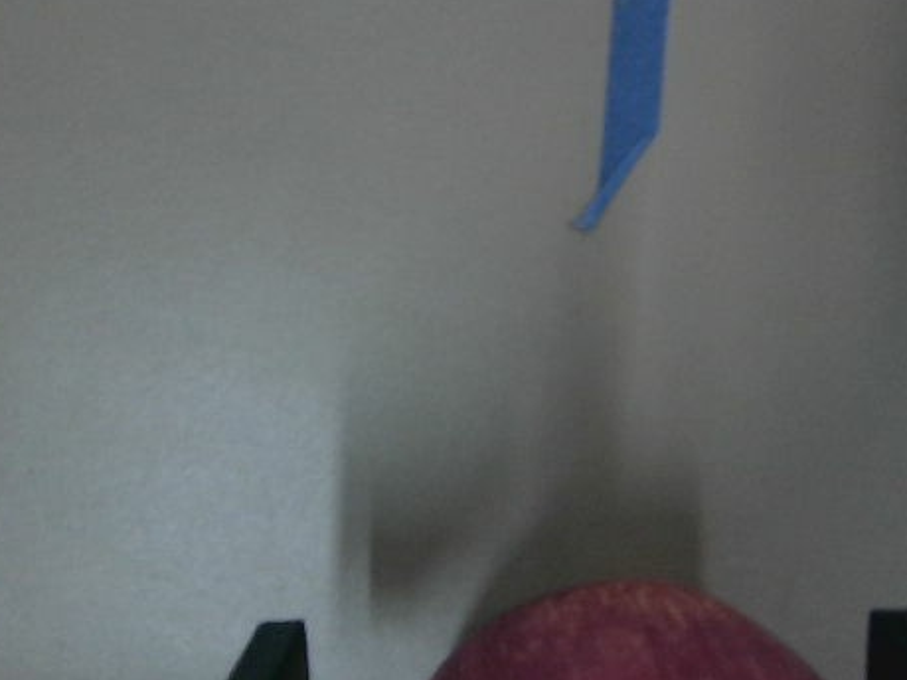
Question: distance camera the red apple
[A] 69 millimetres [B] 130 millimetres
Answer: B

